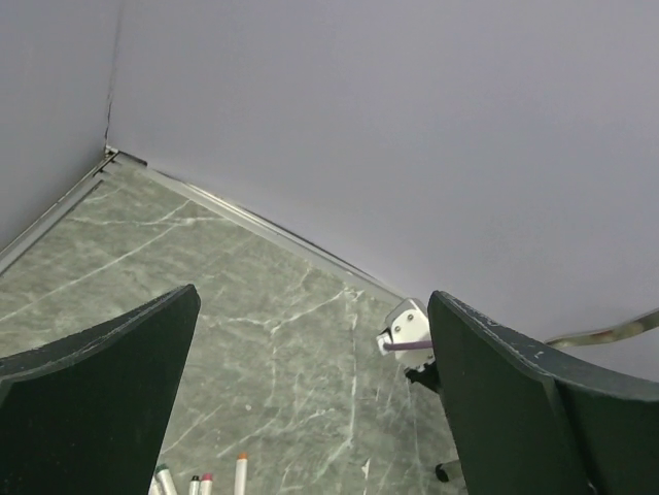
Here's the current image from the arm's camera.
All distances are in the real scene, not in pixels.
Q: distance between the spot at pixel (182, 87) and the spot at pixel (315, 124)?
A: ~19.1 cm
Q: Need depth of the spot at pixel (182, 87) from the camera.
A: ~55.6 cm
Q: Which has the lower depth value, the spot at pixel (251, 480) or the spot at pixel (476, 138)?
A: The spot at pixel (251, 480)
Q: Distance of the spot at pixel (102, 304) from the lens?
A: ~49.2 cm
